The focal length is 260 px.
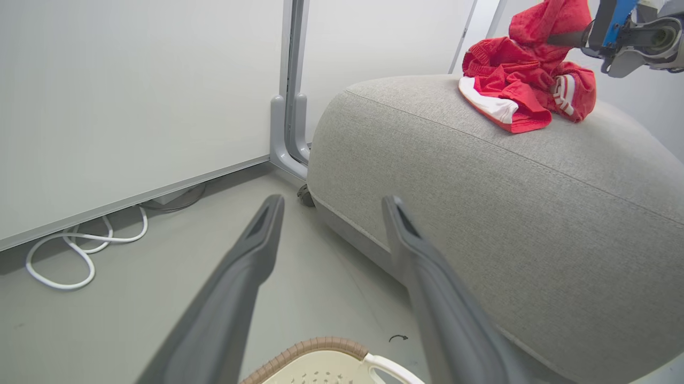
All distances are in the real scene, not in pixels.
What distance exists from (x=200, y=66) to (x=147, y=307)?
0.43 m

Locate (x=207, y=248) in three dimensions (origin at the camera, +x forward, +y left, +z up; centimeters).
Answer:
(52.2, 27.0, -13.2)

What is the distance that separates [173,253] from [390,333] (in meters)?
0.43

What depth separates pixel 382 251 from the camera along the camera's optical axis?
0.45 metres

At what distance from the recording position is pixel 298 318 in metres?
0.43

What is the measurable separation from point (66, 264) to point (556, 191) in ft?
2.45

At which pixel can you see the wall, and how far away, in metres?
(134,80), 0.417 metres

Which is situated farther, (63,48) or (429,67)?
(429,67)

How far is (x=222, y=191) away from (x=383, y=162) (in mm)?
477

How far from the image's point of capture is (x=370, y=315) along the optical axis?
0.46m

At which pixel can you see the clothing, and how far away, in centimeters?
[513, 80], 36.8 centimeters

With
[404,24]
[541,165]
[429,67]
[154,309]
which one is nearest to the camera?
[541,165]

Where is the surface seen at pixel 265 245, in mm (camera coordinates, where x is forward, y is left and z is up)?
(80, 23, -19)

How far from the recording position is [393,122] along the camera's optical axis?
0.38 meters

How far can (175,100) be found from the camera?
1.574ft

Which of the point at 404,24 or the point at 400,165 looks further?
the point at 404,24

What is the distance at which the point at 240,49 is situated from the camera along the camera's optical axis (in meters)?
0.53

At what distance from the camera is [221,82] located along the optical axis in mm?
532

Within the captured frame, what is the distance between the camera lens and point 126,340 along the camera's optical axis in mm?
362
